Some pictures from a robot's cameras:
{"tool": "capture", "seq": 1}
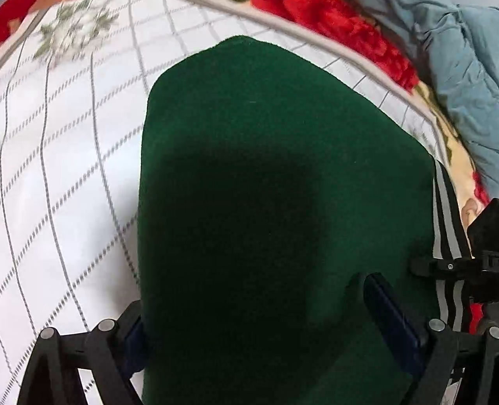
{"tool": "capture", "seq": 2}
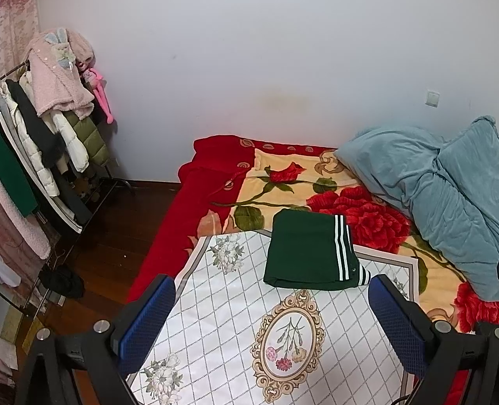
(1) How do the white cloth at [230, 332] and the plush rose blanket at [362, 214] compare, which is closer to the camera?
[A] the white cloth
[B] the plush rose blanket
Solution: A
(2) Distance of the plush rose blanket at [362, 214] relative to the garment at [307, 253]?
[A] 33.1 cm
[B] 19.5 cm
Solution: A
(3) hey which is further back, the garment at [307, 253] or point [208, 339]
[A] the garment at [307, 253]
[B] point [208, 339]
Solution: A
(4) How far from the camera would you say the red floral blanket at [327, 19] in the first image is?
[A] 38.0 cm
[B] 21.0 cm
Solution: A
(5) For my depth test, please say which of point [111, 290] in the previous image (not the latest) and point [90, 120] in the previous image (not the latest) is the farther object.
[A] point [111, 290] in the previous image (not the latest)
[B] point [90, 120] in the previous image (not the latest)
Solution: B
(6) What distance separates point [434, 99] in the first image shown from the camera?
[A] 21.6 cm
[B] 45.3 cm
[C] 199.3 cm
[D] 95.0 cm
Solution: B
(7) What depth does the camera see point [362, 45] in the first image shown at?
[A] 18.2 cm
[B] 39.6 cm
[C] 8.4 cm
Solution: B
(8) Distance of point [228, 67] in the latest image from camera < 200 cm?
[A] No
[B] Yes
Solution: B
